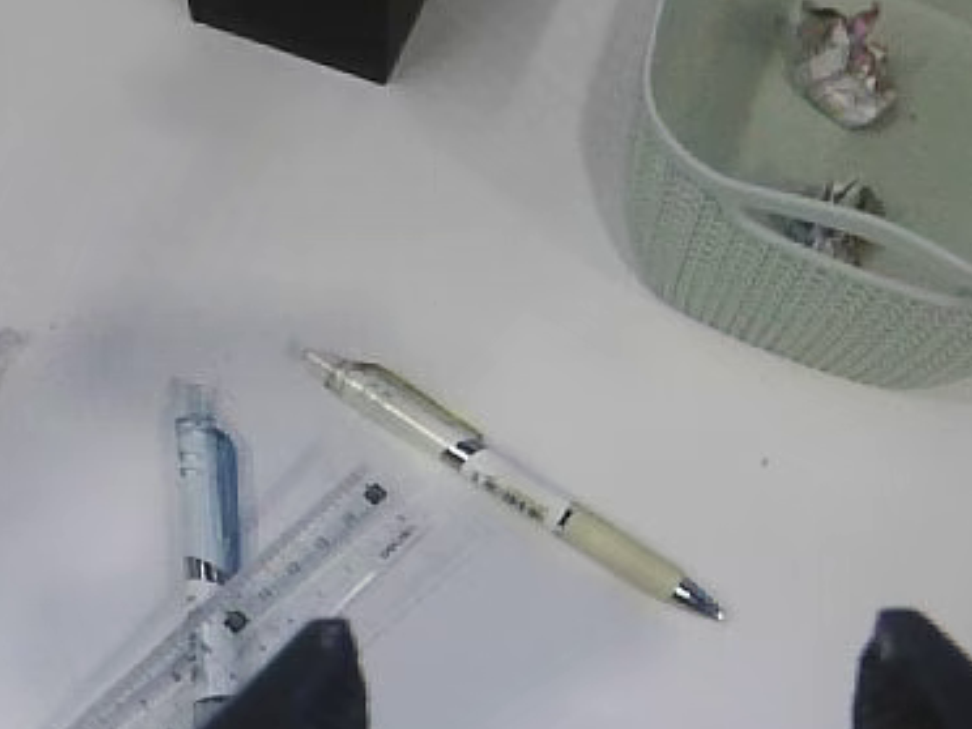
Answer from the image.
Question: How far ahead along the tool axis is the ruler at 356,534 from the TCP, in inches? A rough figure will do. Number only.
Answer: 9

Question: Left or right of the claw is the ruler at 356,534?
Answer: left

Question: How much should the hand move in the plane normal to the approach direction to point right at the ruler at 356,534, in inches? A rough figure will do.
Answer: left 3; down 5

